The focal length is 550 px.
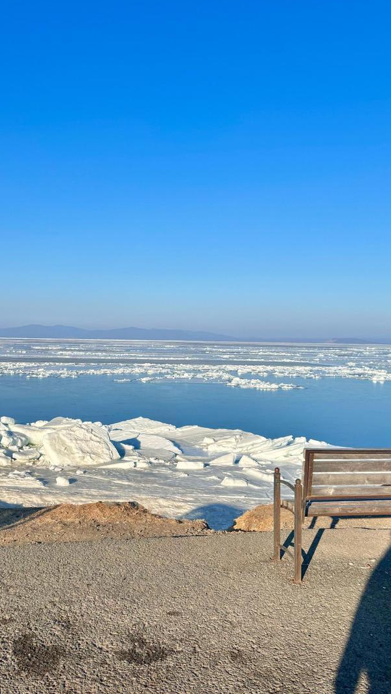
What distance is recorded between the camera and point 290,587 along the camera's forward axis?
15.4 ft

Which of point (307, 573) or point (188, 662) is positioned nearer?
point (188, 662)

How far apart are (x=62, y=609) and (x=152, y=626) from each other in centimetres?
75

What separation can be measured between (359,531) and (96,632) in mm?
3487

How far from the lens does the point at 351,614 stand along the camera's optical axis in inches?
166

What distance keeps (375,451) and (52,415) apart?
670 inches

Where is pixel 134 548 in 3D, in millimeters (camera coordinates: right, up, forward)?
(-631, -2094, 5704)

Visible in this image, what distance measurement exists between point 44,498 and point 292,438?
7634 mm

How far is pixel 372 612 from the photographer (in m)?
4.25

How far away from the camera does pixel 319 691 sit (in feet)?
10.7

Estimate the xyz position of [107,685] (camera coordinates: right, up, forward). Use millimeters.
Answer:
(-524, -2011, 3278)

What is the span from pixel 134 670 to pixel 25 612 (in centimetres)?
117

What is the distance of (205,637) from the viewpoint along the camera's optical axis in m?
3.82

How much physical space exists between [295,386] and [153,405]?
12.4 meters

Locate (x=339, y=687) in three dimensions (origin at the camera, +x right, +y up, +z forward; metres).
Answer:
(0.85, -2.02, 3.30)

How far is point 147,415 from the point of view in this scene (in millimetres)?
21246

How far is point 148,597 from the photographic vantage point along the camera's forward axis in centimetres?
445

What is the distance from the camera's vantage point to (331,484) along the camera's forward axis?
490 cm

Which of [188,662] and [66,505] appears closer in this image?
[188,662]

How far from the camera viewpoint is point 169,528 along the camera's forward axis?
7.25 meters

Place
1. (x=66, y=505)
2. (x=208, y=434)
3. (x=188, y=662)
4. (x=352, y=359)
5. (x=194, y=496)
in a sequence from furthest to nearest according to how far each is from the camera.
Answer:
(x=352, y=359), (x=208, y=434), (x=194, y=496), (x=66, y=505), (x=188, y=662)

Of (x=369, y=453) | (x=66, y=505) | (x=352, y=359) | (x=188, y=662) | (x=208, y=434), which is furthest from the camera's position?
(x=352, y=359)

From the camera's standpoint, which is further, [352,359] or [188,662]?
[352,359]
